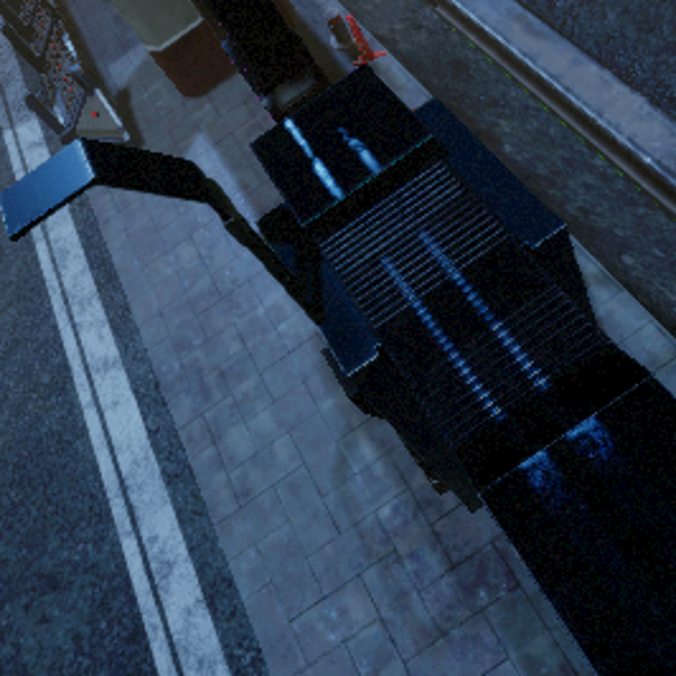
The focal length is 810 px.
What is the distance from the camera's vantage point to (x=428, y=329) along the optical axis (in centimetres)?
534

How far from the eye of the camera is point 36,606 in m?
9.73

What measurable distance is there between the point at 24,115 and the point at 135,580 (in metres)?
8.64

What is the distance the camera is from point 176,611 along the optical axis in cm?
911

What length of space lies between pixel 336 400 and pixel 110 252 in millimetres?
4376

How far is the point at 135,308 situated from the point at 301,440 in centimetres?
320

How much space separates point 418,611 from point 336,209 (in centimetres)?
429

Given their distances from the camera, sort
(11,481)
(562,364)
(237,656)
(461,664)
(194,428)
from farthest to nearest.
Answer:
(11,481) → (194,428) → (237,656) → (461,664) → (562,364)

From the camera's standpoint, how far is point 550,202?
982 centimetres

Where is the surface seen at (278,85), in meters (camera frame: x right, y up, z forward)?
(-0.62, 2.62, 8.04)

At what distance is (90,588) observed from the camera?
9.57 metres

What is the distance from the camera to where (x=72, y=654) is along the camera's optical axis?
9340 millimetres

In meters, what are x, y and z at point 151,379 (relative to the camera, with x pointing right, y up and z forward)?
(-2.38, -0.46, 10.42)

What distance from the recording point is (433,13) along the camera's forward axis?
12675 mm

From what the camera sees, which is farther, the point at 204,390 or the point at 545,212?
the point at 204,390

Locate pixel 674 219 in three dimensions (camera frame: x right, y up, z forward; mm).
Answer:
(3952, 1476, 9918)

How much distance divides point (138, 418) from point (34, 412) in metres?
1.68

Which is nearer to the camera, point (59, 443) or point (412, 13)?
point (59, 443)

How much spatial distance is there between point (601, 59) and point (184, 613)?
347 inches

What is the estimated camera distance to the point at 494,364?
5093 millimetres

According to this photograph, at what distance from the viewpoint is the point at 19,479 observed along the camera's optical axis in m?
10.5

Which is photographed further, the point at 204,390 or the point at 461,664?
the point at 204,390

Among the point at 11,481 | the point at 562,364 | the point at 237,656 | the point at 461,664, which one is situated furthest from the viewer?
the point at 11,481
